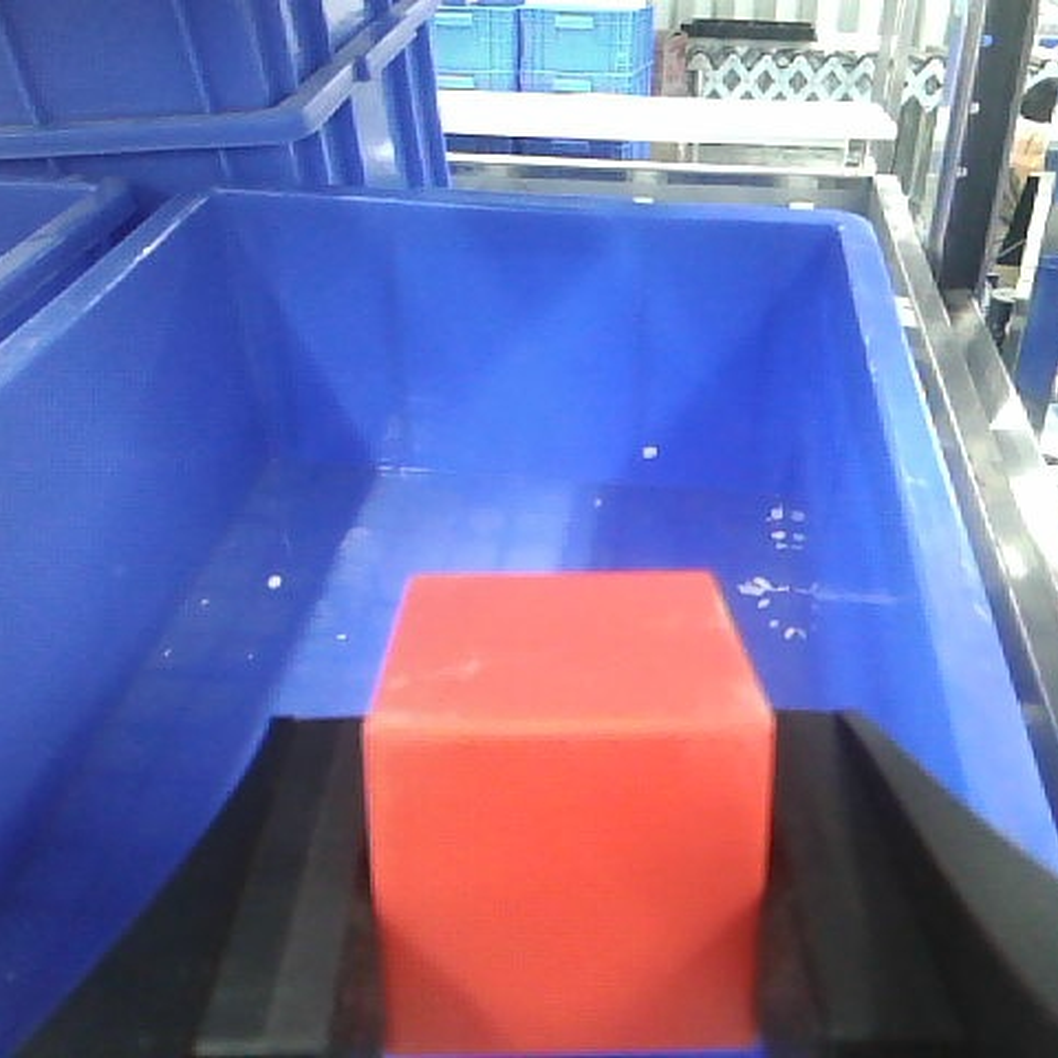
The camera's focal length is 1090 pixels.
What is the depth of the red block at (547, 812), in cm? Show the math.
Actual size: about 3.5 cm
Edges: (366, 812), (772, 812)
Apparent size = 772 - 366 = 406 px
Distance = focal length * actual size / apparent size = 1090 * 3.5 / 406 = 9.4 cm
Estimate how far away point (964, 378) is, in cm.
76.2
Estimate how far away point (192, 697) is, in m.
0.502
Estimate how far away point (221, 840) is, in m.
0.094
